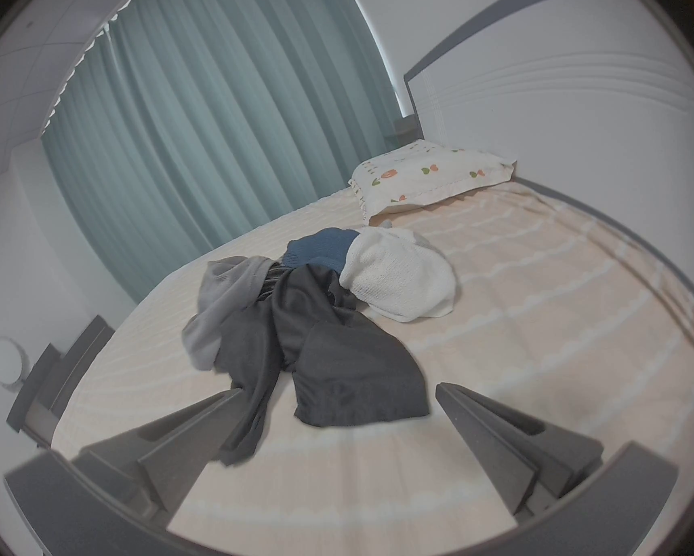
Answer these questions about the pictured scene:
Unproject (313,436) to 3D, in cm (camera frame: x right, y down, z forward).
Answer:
(-3.4, 16.9, 18.8)

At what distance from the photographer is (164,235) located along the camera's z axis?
4.798 ft

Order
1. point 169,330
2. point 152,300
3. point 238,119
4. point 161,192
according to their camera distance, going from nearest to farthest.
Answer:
1. point 169,330
2. point 152,300
3. point 238,119
4. point 161,192

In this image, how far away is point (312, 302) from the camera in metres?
0.274

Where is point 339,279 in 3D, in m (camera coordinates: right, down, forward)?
(-0.010, 0.002, 0.285)

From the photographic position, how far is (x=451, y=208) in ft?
1.561

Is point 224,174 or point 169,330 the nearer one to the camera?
point 169,330

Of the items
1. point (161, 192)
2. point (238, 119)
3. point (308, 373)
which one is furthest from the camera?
point (161, 192)

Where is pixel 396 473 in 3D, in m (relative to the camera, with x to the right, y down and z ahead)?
(0.045, 0.167, 0.136)

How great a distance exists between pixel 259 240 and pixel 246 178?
28.76 inches

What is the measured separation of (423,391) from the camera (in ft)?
0.600

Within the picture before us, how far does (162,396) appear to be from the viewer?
0.975 ft

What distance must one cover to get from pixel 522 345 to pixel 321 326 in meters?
0.232

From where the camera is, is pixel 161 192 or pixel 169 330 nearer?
pixel 169 330

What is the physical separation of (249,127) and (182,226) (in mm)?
983

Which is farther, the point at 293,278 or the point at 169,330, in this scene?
the point at 169,330

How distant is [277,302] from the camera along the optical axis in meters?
0.273

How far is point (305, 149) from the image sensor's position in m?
1.222

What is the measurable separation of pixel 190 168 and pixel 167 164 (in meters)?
0.224

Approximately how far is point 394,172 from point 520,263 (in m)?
0.407

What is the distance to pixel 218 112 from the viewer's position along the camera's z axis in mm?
1011

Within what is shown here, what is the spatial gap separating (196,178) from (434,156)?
1.585 m

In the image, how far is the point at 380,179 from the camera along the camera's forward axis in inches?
21.90
